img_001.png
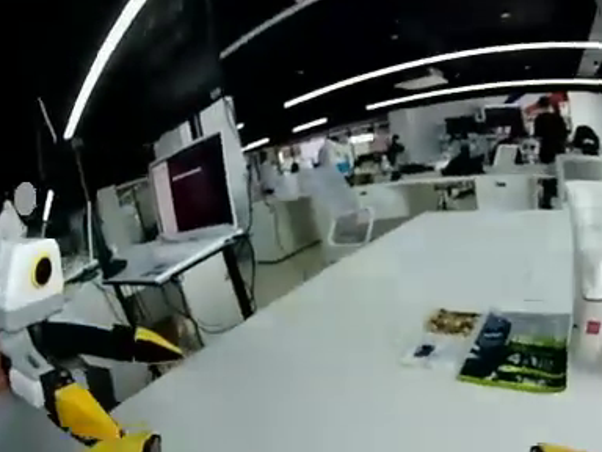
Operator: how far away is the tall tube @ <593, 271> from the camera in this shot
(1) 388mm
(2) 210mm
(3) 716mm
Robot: (2) 210mm
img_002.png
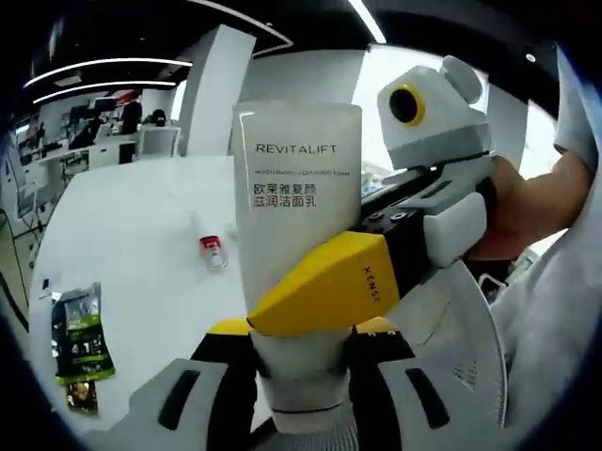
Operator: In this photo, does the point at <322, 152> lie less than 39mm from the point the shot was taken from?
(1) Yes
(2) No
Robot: (2) No
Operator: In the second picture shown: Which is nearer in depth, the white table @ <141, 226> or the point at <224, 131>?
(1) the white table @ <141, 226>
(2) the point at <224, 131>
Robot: (1) the white table @ <141, 226>
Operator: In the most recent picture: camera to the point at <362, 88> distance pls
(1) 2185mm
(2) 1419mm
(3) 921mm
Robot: (1) 2185mm
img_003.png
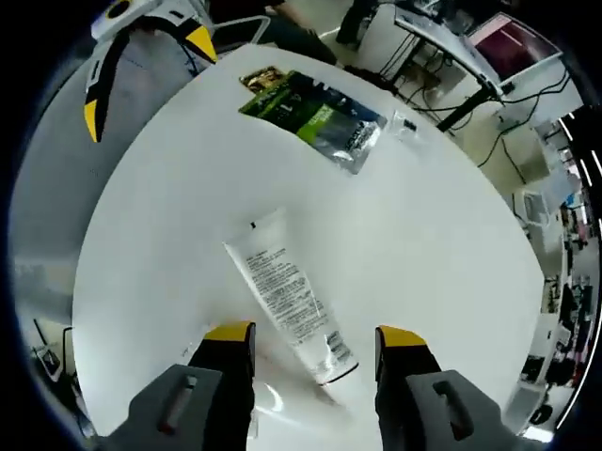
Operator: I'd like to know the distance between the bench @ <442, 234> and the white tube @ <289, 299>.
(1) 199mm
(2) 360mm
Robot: (1) 199mm
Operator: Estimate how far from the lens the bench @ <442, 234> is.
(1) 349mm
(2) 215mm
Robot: (2) 215mm
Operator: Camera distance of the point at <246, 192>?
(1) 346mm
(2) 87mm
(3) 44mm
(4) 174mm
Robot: (4) 174mm
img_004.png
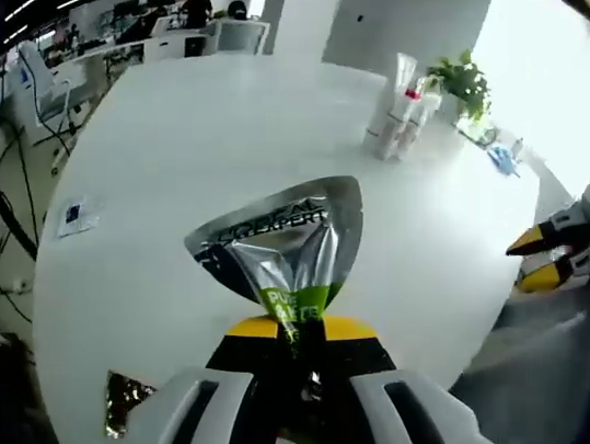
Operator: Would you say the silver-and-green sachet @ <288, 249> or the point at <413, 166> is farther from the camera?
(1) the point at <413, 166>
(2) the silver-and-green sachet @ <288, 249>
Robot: (1) the point at <413, 166>
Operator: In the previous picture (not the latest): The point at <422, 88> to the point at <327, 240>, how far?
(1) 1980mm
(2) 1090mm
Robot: (1) 1980mm
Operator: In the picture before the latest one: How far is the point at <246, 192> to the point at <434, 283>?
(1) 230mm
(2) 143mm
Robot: (1) 230mm
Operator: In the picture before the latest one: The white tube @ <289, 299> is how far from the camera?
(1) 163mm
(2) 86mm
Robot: (1) 163mm
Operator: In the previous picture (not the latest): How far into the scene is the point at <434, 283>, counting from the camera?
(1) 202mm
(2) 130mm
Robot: (1) 202mm
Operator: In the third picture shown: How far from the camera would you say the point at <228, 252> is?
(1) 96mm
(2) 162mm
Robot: (2) 162mm
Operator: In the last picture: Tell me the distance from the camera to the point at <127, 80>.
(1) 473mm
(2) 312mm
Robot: (1) 473mm
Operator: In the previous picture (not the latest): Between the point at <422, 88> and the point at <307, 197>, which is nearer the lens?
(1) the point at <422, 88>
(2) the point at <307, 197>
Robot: (2) the point at <307, 197>
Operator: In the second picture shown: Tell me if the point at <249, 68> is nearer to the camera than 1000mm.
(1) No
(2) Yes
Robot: (1) No
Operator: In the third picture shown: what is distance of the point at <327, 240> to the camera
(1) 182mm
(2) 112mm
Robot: (1) 182mm
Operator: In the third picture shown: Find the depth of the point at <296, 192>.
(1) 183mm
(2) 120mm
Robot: (1) 183mm
